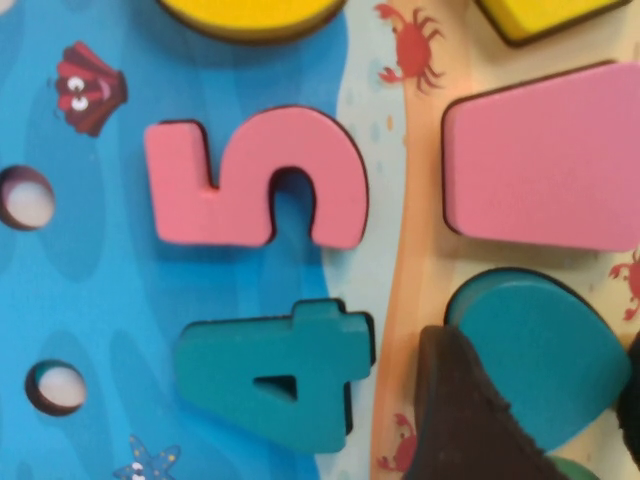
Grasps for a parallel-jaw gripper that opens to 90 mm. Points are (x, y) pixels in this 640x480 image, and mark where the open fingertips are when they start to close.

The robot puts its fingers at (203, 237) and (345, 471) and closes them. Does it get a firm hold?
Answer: No

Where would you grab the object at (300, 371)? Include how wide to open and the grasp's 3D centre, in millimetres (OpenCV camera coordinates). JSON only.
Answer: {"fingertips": [[68, 380], [491, 369]], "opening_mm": 87, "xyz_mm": [-9, 26, 125]}

